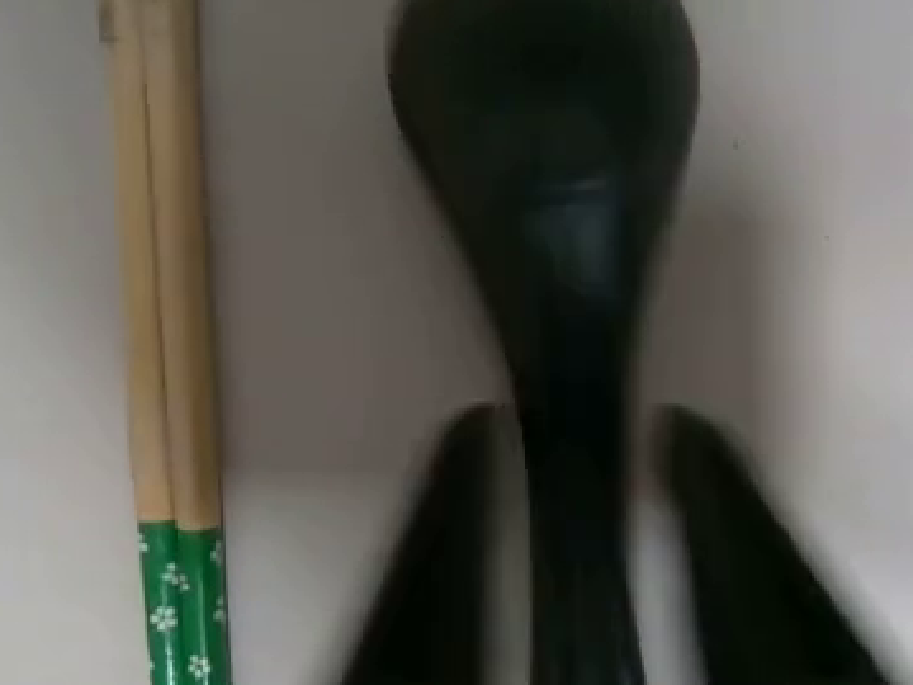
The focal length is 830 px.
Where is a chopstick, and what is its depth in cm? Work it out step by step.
Pixel: (173, 397)
Edges: (130, 439), (216, 435)
Span in pixels = √((216 − 130)² + (439 − 435)²) = 86 px
Physical span ≈ 1.3 cm
Depth = focal length × physical span / span in pixels = 830 × 1.3 / 86 = 12.5 cm
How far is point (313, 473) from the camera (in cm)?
14.5
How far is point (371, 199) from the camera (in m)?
0.133
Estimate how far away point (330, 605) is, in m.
0.151
